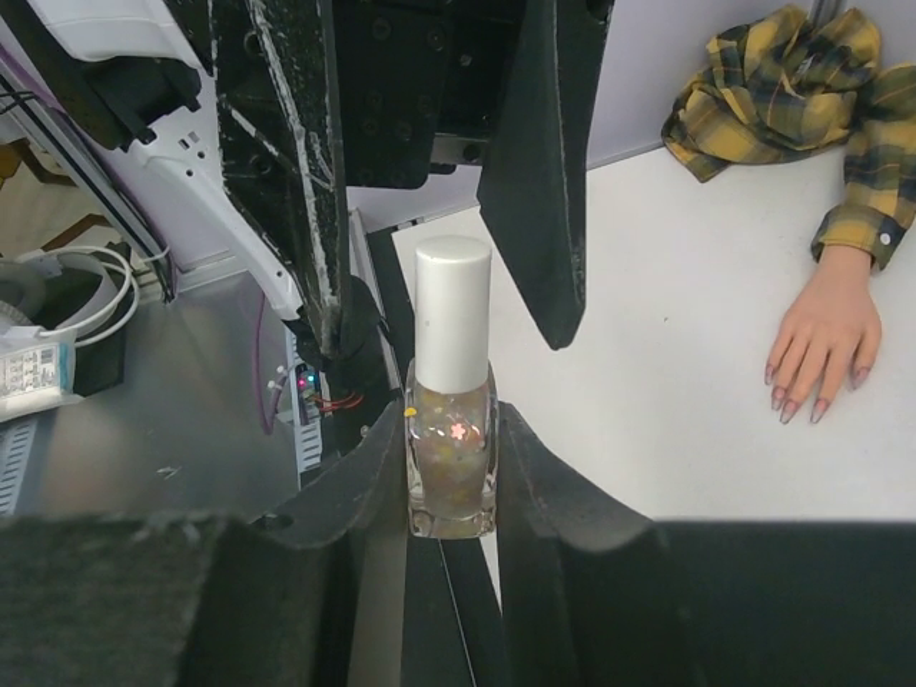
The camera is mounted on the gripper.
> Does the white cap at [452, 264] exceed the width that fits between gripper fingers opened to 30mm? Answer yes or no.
No.
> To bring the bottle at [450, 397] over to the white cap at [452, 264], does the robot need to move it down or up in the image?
Up.
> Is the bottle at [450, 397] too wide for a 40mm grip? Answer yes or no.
No.
